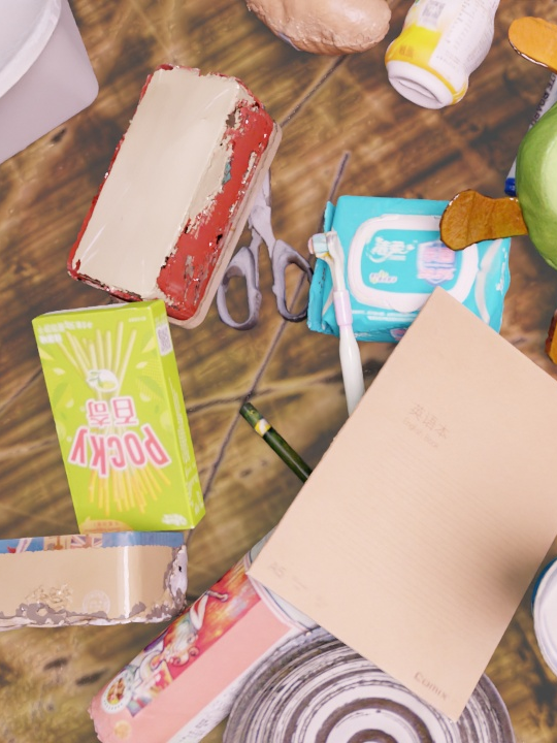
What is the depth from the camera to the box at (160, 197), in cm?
66.3
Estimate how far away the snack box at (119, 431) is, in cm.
63.6
